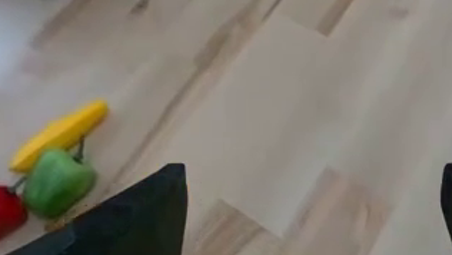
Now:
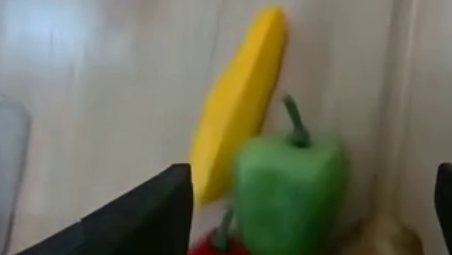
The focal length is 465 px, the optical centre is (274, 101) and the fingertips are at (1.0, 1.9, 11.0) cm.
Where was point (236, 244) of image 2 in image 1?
[18, 195]
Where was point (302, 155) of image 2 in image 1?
[75, 165]
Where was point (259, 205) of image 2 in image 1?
[40, 176]
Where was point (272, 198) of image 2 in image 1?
[49, 175]
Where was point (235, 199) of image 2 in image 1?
[30, 173]
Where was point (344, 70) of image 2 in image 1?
[118, 143]
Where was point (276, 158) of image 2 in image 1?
[62, 160]
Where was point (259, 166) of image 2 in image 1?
[52, 158]
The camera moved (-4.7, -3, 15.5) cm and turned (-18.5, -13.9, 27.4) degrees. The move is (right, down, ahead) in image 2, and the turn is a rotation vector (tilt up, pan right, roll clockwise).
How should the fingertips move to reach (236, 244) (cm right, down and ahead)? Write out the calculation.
In image 1: (18, 195)
Lens distortion: small
Corrected for the turn = (18, 195) rotated by (18.5, 13.9, -27.4) degrees = (183, 116)
Parallax in y = 116 - 244 = -128 px
Pixels from centre = 116 - 101 = 15 px
Depth = (focal length × move down - pixels from centre × move ahead) / parallax = (465 × (-3) - 15 × 15.5) / (-128) = (-1395 - 232.5) / (-128) = -1627.5 / (-128) = 12.7 cm
Right of the camera = (x - centre x) × depth / focal length = (236 - 274) × 12.7 / 465 = -1.0 cm
Down from the camera = (y - centre y) × depth / focal length = (244 - 101) × 12.7 / 465 = 3.9 cm
From the fingertips = (right, down, depth) - fingertips = (-1.0, 3.9, 12.7) - (1.0, 1.9, 11.0) = (-2.0, 2.0, 1.7) cm
Would closing now pinch that exact spot? no
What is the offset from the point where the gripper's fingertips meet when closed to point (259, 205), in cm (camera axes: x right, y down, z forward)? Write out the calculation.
In image 1: (40, 176)
Lens distortion: small
Corrected for the turn = (40, 176) rotated by (18.5, 13.9, -27.4) degrees = (189, 94)
Parallax in y = 94 - 205 = -111 px
Pixels from centre = 94 - 101 = -7 px
Depth = (focal length × move down - pixels from centre × move ahead) / parallax = (465 × (-3) - (-7) × 15.5) / (-111) = (-1395 - (-108.5)) / (-111) = -1286.5 / (-111) = 11.6 cm
Right of the camera = (x - centre x) × depth / focal length = (259 - 274) × 11.6 / 465 = -0.4 cm
Down from the camera = (y - centre y) × depth / focal length = (205 - 101) × 11.6 / 465 = 2.6 cm
From the fingertips = (right, down, depth) - fingertips = (-0.4, 2.6, 11.6) - (1.0, 1.9, 11.0) = (-1.4, 0.7, 0.6) cm
Would closing now pinch that exact spot? yes
